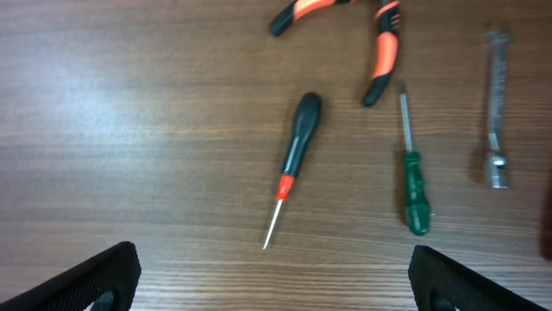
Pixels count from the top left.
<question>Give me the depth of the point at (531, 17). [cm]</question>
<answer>Around 24.5 centimetres.</answer>
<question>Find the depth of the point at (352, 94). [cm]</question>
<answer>Close to 25.8 centimetres.</answer>
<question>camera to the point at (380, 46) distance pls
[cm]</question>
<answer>24.3 centimetres or so.</answer>
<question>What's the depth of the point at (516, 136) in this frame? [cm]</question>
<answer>Roughly 24.8 centimetres from the viewpoint.</answer>
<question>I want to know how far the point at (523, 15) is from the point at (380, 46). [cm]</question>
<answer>My estimate is 13.0 centimetres.</answer>
